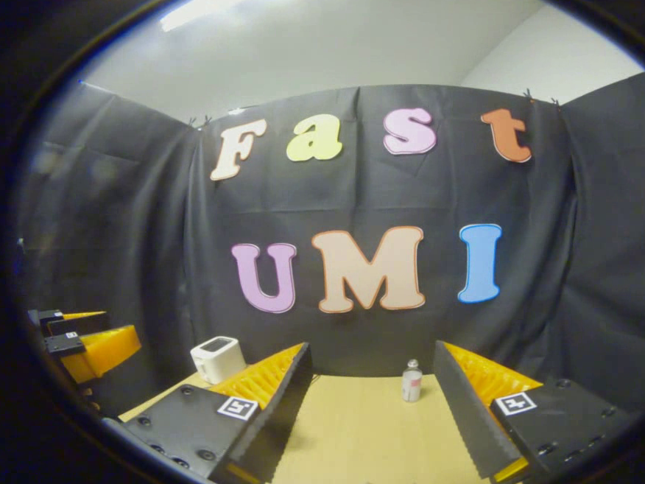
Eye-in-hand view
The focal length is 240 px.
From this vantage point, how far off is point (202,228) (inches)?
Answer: Around 38.4 inches
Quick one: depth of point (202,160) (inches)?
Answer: Around 40.5 inches
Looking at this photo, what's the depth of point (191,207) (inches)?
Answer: Around 39.1 inches
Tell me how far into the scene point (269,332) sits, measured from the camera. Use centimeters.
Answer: Around 85.6 centimeters
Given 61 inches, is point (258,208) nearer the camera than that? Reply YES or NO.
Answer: YES
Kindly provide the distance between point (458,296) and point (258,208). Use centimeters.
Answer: Around 81.0 centimeters
